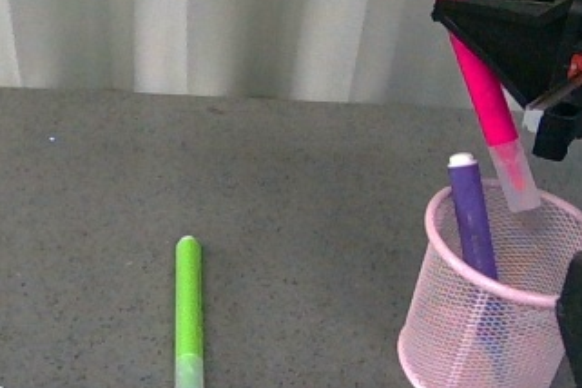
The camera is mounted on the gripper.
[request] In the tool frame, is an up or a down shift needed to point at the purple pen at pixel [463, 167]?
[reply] down
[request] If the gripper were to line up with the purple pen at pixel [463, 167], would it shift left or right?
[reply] right
